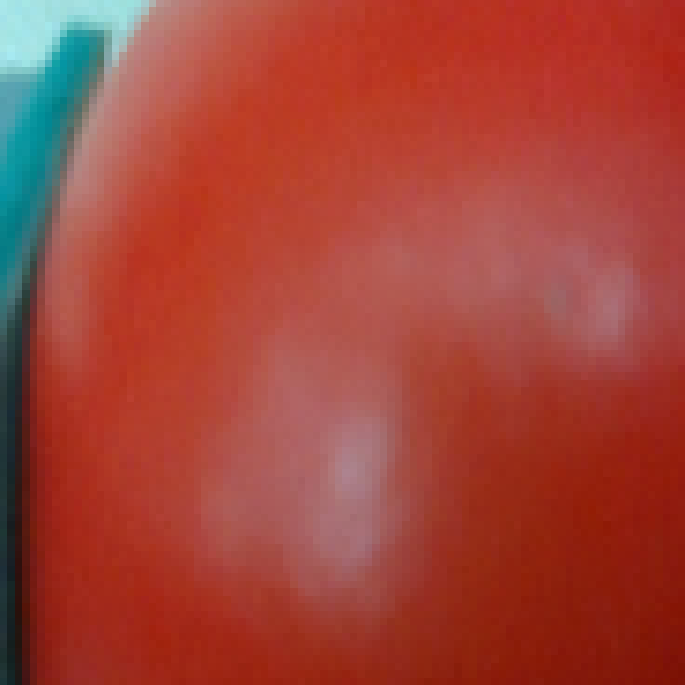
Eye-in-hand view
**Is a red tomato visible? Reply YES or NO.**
YES.

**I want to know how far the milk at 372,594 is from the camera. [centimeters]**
No milk in view, so I can't say.

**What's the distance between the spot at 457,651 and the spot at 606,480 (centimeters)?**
About 1.0 centimetres, straight-line.

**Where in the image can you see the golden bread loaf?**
I can't see the golden bread loaf here.

